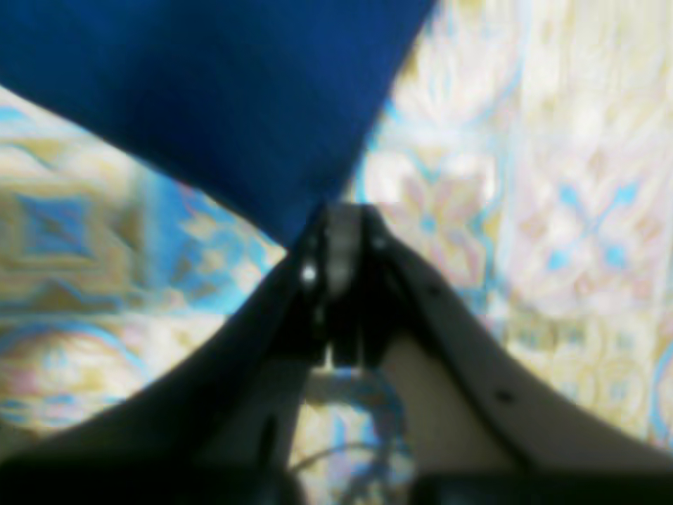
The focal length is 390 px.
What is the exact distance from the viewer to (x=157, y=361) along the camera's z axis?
19.2cm

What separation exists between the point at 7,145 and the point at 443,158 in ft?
0.657

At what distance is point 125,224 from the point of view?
0.601 feet

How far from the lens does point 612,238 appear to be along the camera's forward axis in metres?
0.200

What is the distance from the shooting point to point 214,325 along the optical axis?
192mm

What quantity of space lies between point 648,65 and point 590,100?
1.40 inches

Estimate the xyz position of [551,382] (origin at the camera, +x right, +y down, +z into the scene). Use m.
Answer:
(0.120, 0.072, 0.208)

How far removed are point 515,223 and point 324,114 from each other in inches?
4.37

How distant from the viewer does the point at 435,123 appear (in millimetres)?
188

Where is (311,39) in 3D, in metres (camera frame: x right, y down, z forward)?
(-0.011, -0.097, 0.176)

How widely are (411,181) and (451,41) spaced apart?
6.8 centimetres

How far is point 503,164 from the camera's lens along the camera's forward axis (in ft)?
0.630

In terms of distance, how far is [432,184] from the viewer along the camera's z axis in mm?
192

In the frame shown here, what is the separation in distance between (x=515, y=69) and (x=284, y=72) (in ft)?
0.369

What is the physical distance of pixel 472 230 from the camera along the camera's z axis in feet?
0.644

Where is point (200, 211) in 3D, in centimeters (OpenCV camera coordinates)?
(-6.4, -1.9, 18.5)

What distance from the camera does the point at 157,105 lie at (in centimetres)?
17.6

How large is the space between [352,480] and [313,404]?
0.050m
